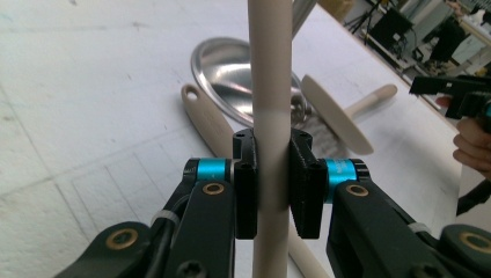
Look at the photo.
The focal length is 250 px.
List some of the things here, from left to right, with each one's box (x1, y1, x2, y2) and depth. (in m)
beige utensil handle: [182, 85, 234, 159], 0.199 m
beige spatula: [182, 85, 329, 278], 0.200 m
metal ladle: [191, 0, 316, 126], 0.260 m
beige utensil handle: [288, 225, 329, 278], 0.171 m
beige spatula: [302, 75, 397, 154], 0.215 m
beige utensil handle: [344, 83, 397, 119], 0.407 m
black monitor: [369, 9, 412, 50], 2.753 m

